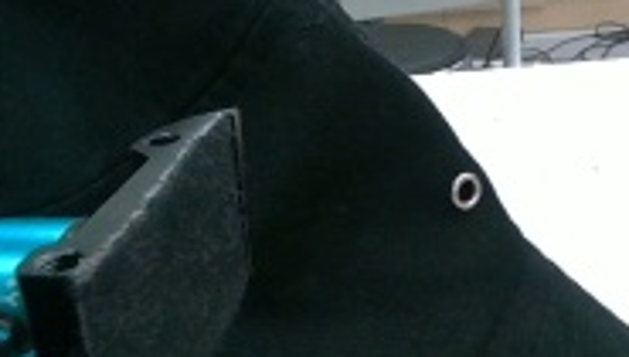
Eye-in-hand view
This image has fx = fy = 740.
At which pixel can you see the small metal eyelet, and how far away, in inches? (467, 188), 6.4in
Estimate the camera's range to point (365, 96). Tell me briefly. I'd say 5.9in.
